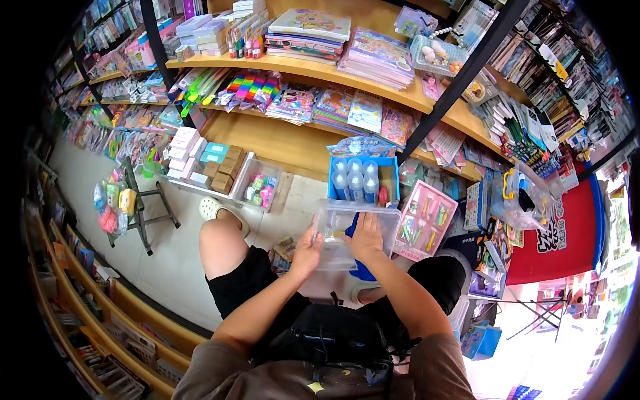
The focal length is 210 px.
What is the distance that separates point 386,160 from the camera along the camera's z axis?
2.315 feet

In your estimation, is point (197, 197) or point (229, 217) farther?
point (197, 197)

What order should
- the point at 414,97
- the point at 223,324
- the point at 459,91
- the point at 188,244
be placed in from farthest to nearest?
1. the point at 188,244
2. the point at 414,97
3. the point at 459,91
4. the point at 223,324

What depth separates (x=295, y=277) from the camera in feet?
1.211

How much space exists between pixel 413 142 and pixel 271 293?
1.937 ft

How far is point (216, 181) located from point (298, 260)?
1.792 ft

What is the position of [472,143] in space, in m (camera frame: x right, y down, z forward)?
(0.640, -0.263, 0.756)

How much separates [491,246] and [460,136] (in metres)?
0.484

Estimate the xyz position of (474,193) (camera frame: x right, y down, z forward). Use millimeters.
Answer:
(588, -30, 701)

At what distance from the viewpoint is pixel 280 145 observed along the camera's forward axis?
2.990 ft

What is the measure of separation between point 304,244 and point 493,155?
0.931 m

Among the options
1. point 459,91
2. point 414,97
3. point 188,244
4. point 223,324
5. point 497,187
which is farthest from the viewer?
point 188,244

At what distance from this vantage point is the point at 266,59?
440 millimetres

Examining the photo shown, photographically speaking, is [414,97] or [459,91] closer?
[459,91]

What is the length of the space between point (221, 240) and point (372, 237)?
347 mm

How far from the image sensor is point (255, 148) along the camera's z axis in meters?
0.889

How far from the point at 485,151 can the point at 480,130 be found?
0.314 m

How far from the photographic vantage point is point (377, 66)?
0.419 meters

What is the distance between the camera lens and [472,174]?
716 millimetres

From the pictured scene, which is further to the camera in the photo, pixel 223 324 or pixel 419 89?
pixel 419 89

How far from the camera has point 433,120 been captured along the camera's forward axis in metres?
0.514

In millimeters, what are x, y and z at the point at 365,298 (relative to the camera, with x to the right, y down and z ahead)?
(137, 412, 787)

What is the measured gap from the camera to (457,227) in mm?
802
